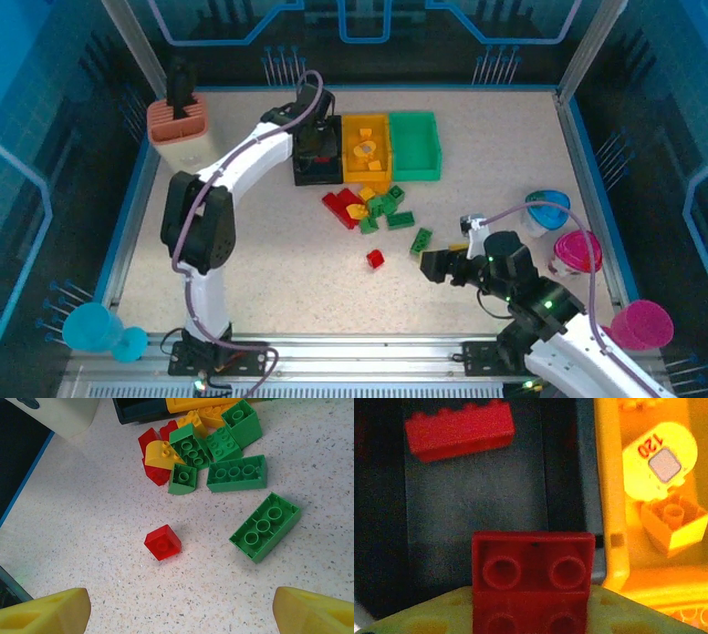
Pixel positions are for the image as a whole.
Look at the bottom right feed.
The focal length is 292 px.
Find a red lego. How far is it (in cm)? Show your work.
Location: (533, 602)
Opposite edges: (473, 603), (588, 603)
Apparent span = 588 − 473 = 115 px
Physical span ≈ 3.0 cm
Depth = focal length × physical span ÷ apparent span = 292 × 3.0 ÷ 115 = 7.6 cm
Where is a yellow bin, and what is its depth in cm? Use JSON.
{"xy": [609, 497], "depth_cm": 13.7}
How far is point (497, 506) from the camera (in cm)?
20.6
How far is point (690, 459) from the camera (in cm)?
19.3
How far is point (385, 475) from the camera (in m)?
0.161
